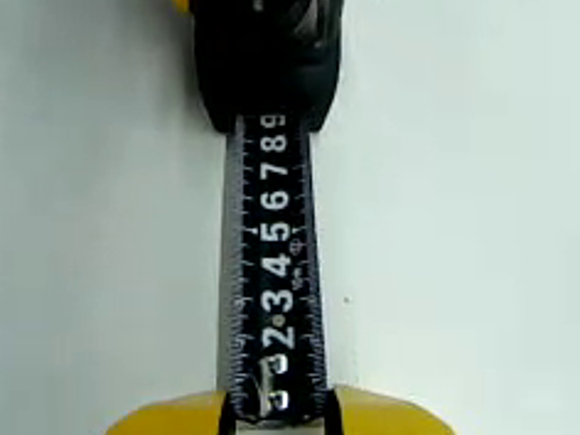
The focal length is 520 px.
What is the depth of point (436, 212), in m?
0.16
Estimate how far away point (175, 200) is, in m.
0.16
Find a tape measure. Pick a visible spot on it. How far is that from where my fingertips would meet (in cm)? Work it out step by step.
Where the fingertips would meet: at (282, 386), depth: about 12.5 cm
Tape measure: at (271, 219), depth: about 14.2 cm
Ahead = object depth - fingertip depth = 14.2 - 12.5 = 1.7 cm
Right of the fingertips: about -0.3 cm
Down from the fingertips: about -4.2 cm
Distance = sqrt(ahead^2 + right^2 + down^2) = sqrt(1.7^2 + (-0.3)^2 + (-4.2)^2) = 4.5 cm
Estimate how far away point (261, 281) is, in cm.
13.2
